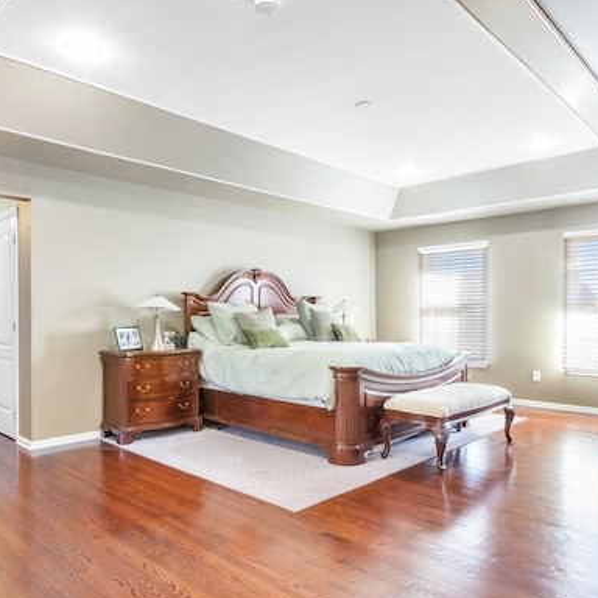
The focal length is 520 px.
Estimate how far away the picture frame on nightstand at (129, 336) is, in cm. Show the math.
Edges: (114, 338), (142, 338)
Actual size ≈ 26.0 cm
Apparent size = 142 − 114 = 28 px
Depth = focal length × actual size ÷ apparent size = 520 × 26.0 ÷ 28 = 482.9 cm
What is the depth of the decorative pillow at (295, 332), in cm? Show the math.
Edges: (277, 326), (309, 339)
Actual size ≈ 38.8 cm
Apparent size = √((309 − 277)² + (339 − 326)²) = 35 px
Depth = focal length × actual size ÷ apparent size = 520 × 38.8 ÷ 35 = 576.5 cm
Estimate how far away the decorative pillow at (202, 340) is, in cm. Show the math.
Edges: (187, 338), (221, 347)
Actual size ≈ 35.8 cm
Apparent size = √((221 − 187)² + (347 − 338)²) = 35 px
Depth = focal length × actual size ÷ apparent size = 520 × 35.8 ÷ 35 = 531.9 cm
